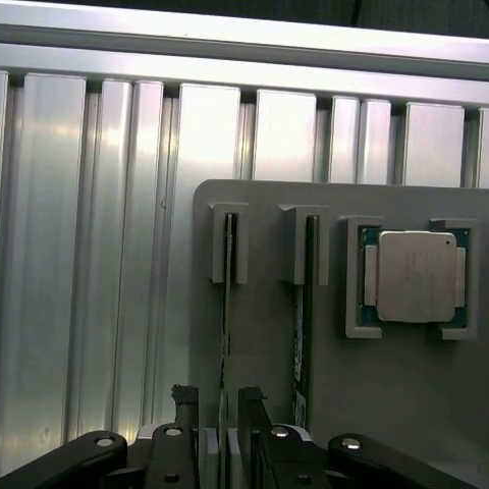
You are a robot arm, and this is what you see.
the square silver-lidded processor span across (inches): 1.5
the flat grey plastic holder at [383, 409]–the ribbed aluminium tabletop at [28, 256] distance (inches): 7.7
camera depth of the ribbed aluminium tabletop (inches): 8.0
